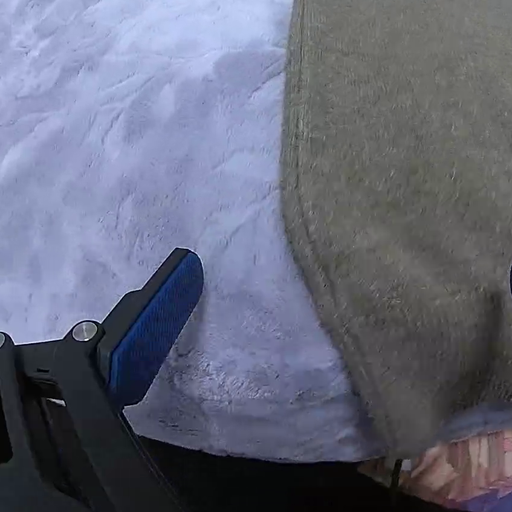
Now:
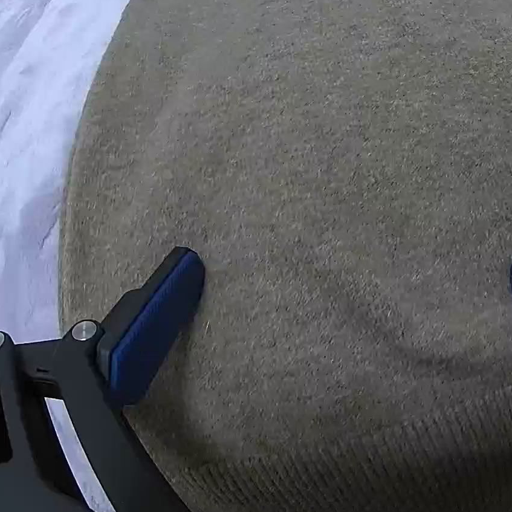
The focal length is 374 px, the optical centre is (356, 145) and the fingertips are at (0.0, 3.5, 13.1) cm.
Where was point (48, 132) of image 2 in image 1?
[248, 3]
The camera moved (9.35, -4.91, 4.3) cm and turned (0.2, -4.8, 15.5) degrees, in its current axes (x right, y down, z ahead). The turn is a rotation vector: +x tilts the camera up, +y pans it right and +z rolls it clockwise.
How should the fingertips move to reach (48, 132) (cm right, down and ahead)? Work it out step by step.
Same point in image 1: (248, 3)
Lens distortion: too large to triangulate
Depth by eye ≈ 14.4 cm
Right of the camera ≈ -15.8 cm
Down from the camera ≈ -0.7 cm
Offset = (right, down, depth) − fingertips = (-15.8, -0.7, 14.4) − (0.0, 3.5, 13.1) = (-15.8, -4.2, 1.3) cm
Between the fingers? no
